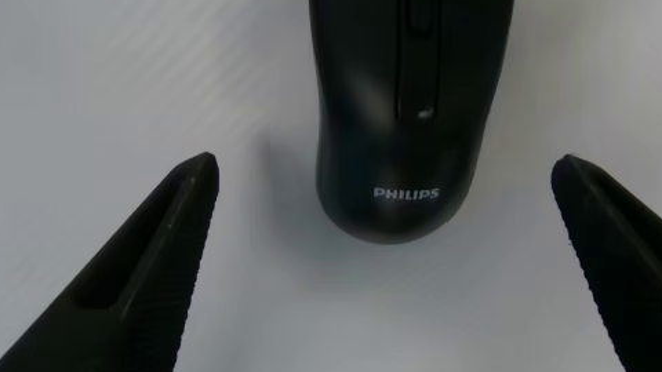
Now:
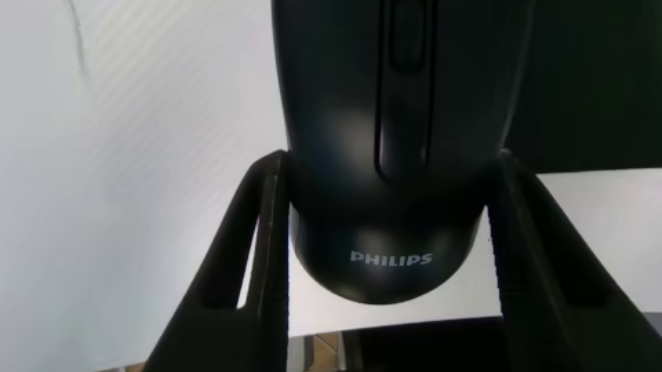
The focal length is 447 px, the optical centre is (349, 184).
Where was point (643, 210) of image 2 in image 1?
out of view
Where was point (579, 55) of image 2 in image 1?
out of view
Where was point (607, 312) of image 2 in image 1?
on the gripper
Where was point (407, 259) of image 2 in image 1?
on the gripper
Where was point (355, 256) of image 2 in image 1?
on the gripper
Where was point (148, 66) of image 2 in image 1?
hidden
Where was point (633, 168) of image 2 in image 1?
out of view
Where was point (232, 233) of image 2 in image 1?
on the gripper
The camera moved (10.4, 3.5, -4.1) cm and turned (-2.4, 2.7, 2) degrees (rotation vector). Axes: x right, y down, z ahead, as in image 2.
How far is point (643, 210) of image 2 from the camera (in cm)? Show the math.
Same point in image 1: out of view, so can't triangulate
Depth by eye ≈ 29.3 cm
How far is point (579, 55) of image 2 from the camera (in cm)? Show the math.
Same point in image 1: out of view, so can't triangulate
Depth by eye ≈ 23.6 cm
